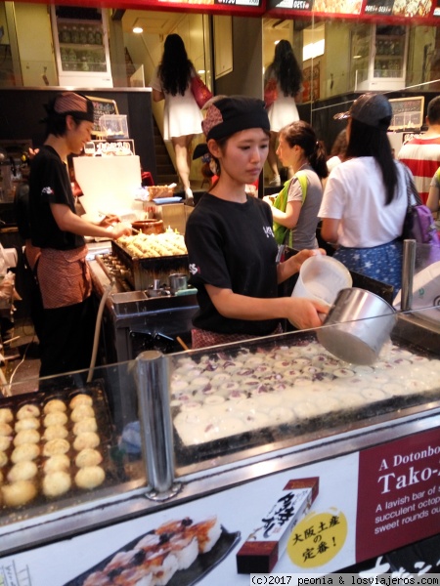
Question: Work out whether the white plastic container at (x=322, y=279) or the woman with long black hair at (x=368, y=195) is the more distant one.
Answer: the woman with long black hair

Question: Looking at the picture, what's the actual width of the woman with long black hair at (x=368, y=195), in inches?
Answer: approximately 13.8 in

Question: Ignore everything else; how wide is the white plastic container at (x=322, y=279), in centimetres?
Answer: approximately 16.5 cm

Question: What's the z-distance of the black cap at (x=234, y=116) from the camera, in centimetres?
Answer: approximately 225.6 cm

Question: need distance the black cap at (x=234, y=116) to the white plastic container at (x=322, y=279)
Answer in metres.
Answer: approximately 0.596 m

